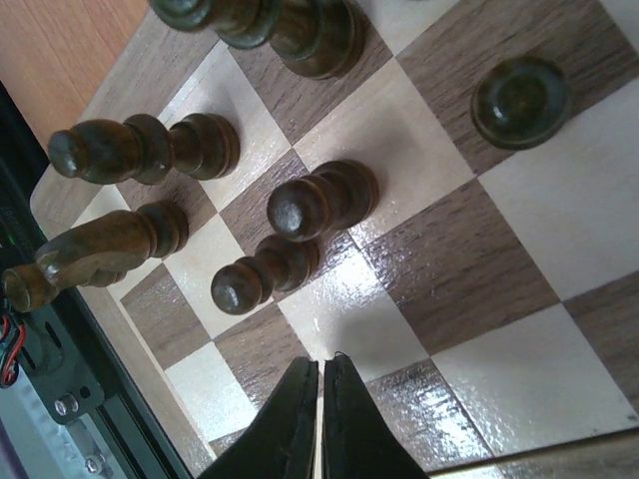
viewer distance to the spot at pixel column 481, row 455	9.2cm
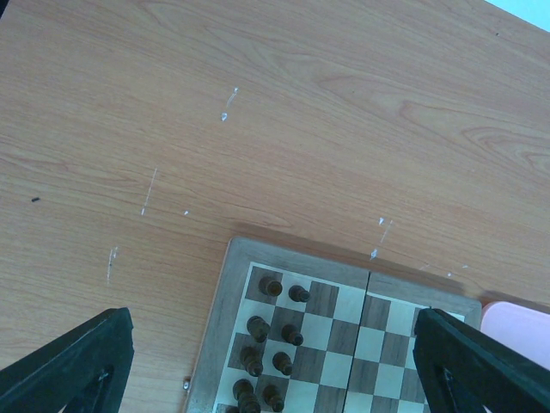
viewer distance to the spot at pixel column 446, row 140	41.1cm
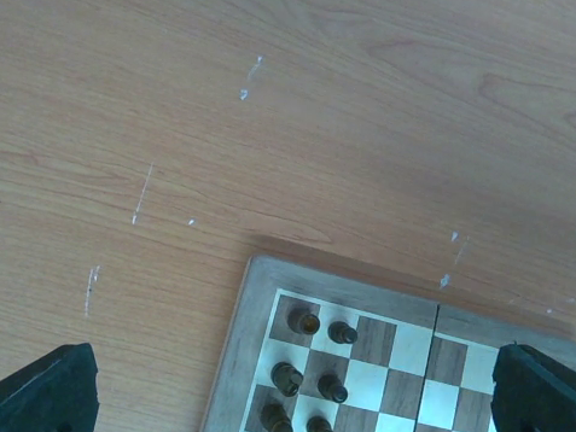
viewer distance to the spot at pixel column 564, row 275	40.4cm
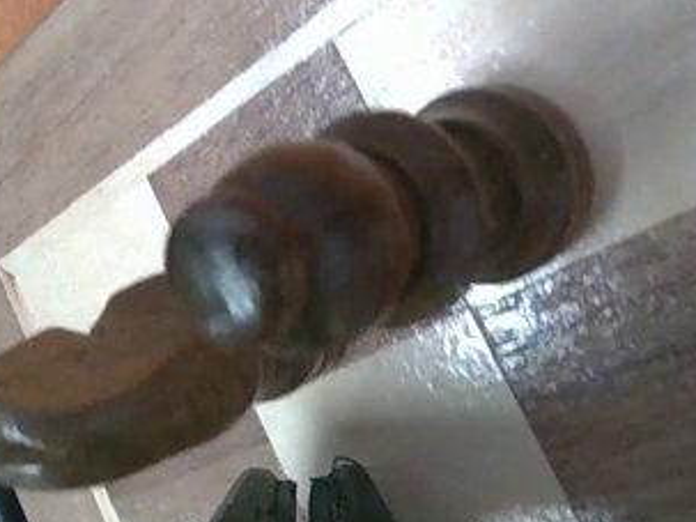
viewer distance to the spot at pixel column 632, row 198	7.7cm
